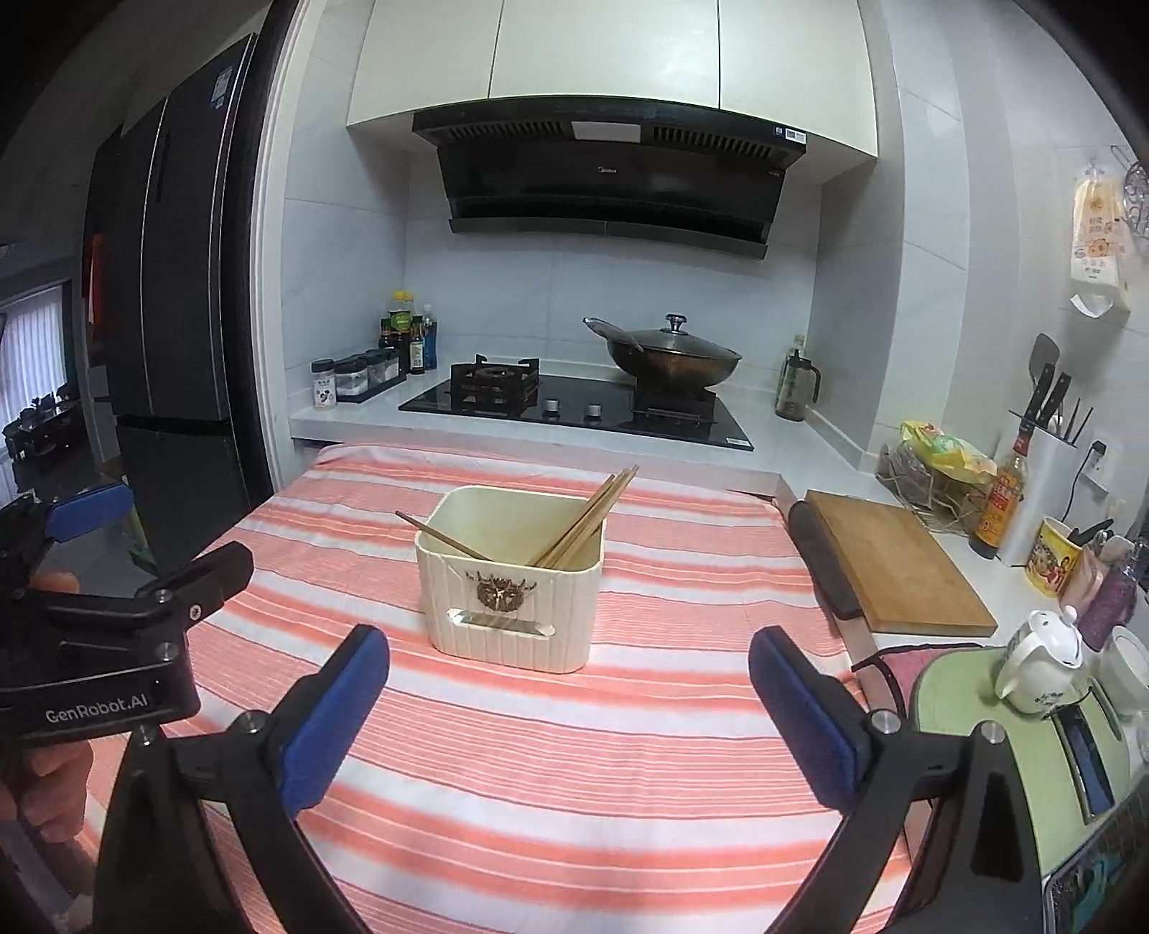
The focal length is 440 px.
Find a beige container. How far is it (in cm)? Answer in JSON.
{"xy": [504, 611], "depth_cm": 36.3}
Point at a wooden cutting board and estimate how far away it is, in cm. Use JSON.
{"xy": [907, 585], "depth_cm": 40.4}
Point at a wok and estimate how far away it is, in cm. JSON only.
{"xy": [668, 358], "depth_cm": 84.9}
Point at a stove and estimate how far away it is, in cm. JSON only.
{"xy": [485, 390], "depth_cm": 100.4}
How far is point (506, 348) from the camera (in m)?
1.293
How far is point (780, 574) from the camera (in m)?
0.541
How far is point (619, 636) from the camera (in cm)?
44.4
